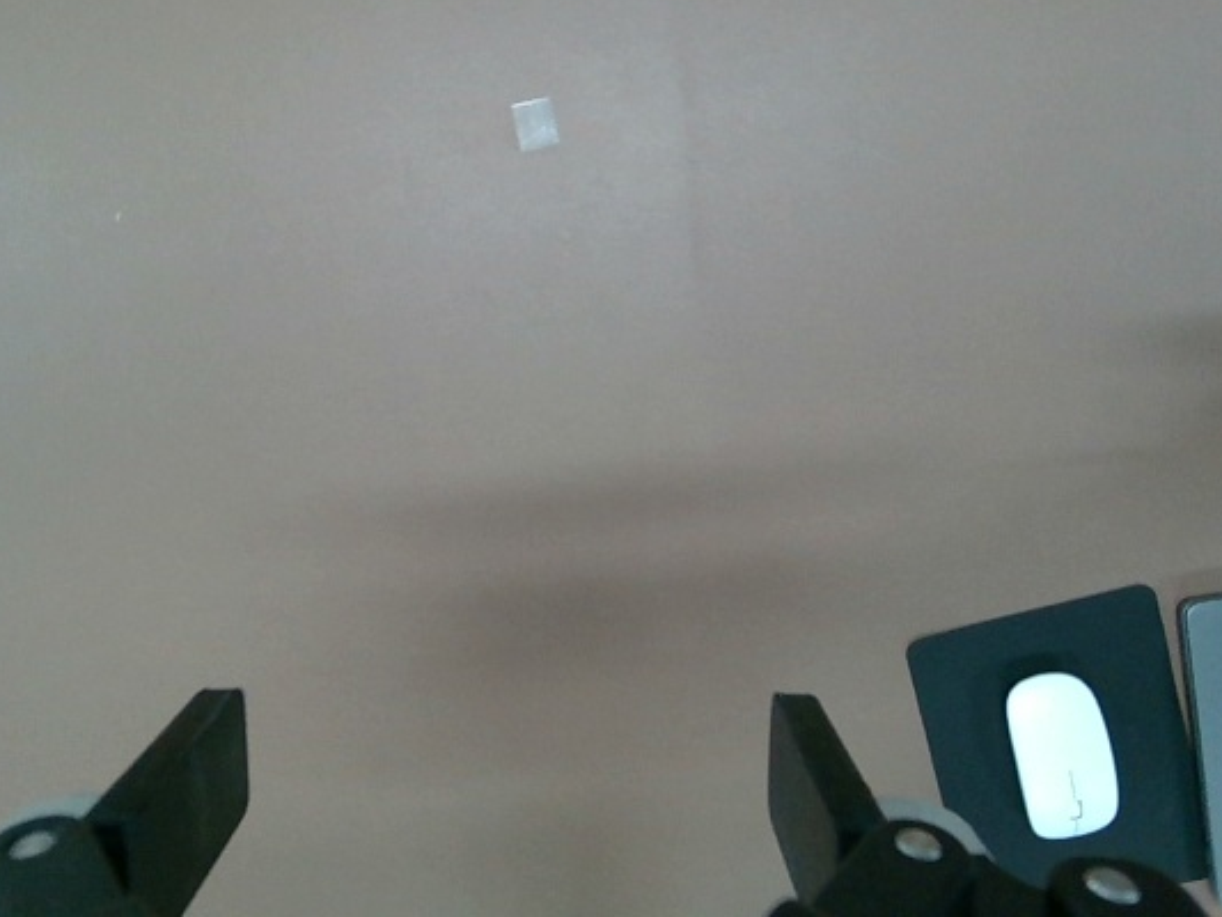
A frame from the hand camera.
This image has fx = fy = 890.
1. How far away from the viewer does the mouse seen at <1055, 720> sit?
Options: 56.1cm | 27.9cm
56.1cm
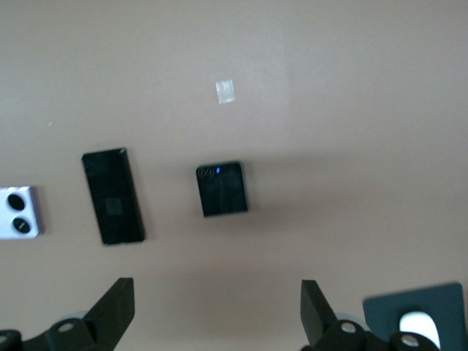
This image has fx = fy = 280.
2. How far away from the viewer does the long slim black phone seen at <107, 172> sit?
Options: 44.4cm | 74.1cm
44.4cm
